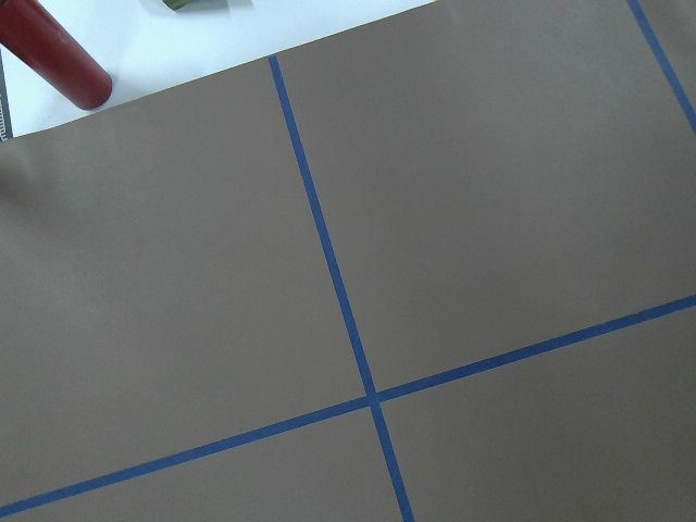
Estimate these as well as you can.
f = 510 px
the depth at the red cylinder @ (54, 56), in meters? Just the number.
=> 0.613
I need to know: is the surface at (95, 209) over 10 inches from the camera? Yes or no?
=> Yes
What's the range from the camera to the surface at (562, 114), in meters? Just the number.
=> 0.536
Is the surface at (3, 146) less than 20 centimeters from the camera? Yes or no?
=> No
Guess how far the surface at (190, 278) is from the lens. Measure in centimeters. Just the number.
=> 53.8
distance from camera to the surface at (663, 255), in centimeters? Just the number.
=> 49.7
